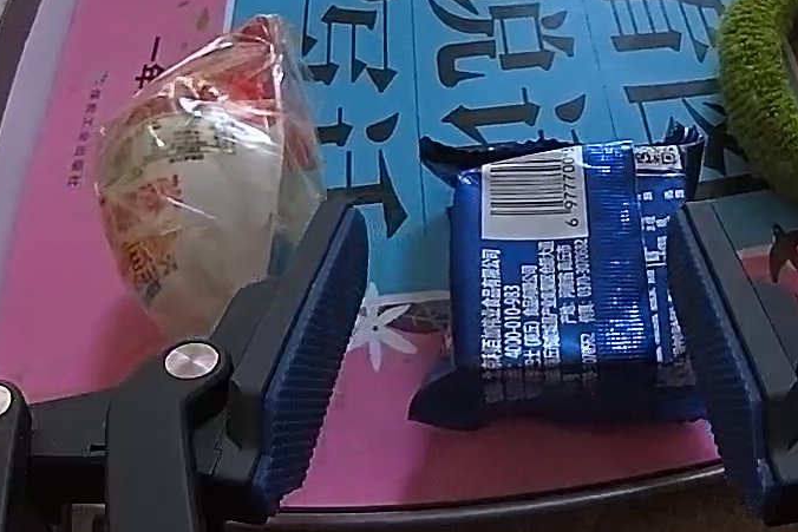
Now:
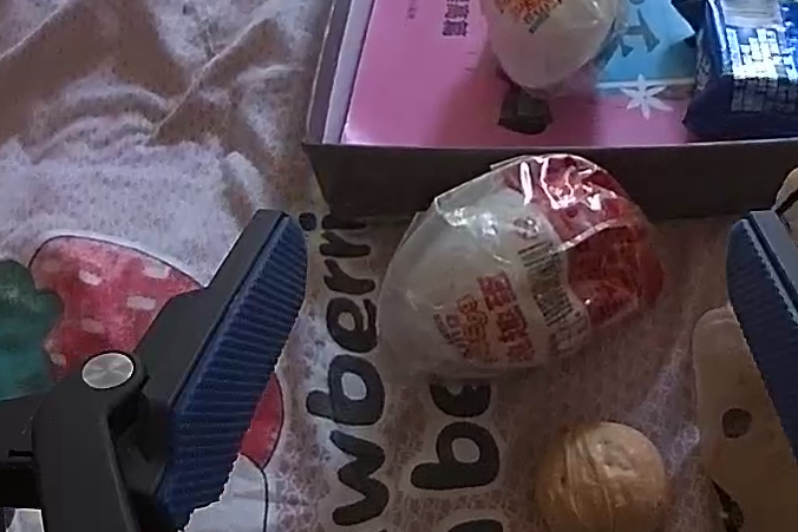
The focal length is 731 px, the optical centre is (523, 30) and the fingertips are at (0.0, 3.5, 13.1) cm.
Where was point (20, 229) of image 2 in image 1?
out of view
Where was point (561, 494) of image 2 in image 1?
out of view
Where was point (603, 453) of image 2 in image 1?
out of view
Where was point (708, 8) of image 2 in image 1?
[465, 195]
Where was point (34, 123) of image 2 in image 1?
out of view
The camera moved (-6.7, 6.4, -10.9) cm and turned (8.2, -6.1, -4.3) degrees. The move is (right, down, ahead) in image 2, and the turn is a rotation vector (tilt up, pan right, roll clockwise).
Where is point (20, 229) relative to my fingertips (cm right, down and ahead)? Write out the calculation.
Same point in image 1: out of view, so can't triangulate
Depth ≈ 19.6 cm
Right of the camera ≈ -16.9 cm
Down from the camera ≈ 6.7 cm
Offset = (right, down, depth) - fingertips = (-16.9, 6.7, 19.6) - (0.0, 3.5, 13.1) = (-16.9, 3.2, 6.5) cm
Between the fingers? no
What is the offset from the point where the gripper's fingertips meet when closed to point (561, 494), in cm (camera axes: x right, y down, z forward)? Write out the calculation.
Same point in image 1: out of view, so can't triangulate
Depth ≈ 14.7 cm
Right of the camera ≈ 0.9 cm
Down from the camera ≈ 11.0 cm
Offset = (right, down, depth) - fingertips = (0.9, 11.0, 14.7) - (0.0, 3.5, 13.1) = (0.9, 7.5, 1.6) cm
Between the fingers? no
